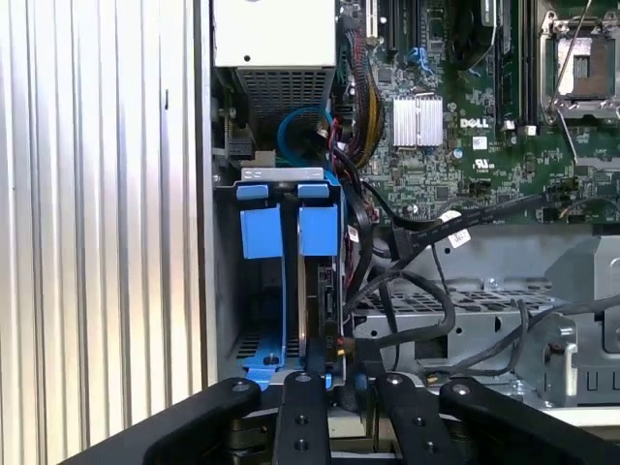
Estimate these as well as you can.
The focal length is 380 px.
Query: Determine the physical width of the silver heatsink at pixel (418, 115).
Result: 0.043 meters
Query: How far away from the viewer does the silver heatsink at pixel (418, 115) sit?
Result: 0.334 meters
